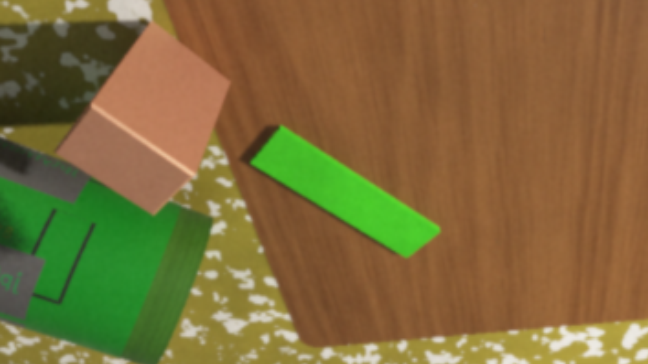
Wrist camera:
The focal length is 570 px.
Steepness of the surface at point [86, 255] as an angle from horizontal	52°
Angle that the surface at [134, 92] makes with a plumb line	0°
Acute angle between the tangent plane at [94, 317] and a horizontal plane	15°
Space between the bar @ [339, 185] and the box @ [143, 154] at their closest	1 inch
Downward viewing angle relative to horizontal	51°
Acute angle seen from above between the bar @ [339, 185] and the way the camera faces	57°
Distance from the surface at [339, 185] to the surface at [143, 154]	4 inches
